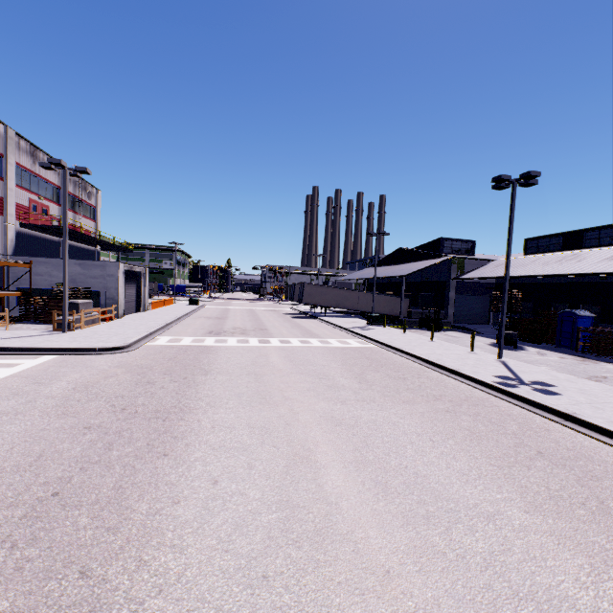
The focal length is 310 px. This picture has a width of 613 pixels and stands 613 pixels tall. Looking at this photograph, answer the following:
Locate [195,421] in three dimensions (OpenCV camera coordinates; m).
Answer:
(-2.90, 3.03, 8.05)

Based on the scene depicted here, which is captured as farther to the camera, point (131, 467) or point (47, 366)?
point (47, 366)

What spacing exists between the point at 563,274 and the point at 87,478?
29282 mm

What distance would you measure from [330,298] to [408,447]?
3356 cm

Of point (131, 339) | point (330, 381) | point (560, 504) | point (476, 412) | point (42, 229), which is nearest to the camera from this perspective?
point (560, 504)

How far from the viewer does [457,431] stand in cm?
825

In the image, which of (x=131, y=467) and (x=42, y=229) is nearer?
(x=131, y=467)

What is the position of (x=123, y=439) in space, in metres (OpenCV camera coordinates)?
(-4.18, 3.02, 6.99)

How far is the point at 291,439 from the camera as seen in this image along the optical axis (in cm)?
738

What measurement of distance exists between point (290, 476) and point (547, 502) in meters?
4.67

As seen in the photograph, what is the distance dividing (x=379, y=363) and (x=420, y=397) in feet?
16.5

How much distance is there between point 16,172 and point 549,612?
3773cm

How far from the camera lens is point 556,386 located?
39.9 ft

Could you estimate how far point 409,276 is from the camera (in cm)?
4347

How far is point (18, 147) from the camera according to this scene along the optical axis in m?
25.5

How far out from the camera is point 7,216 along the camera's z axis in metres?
24.2

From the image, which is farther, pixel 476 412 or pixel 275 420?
pixel 476 412

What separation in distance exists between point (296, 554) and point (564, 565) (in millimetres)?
3688

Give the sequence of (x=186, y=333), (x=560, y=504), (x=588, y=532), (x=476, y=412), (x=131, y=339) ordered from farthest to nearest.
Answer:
(x=186, y=333)
(x=131, y=339)
(x=476, y=412)
(x=560, y=504)
(x=588, y=532)

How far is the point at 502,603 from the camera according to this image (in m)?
3.64

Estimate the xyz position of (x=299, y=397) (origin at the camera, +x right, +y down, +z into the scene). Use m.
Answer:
(-0.24, 3.04, 10.30)

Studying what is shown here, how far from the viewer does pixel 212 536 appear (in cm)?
440

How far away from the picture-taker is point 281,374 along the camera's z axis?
12.8m
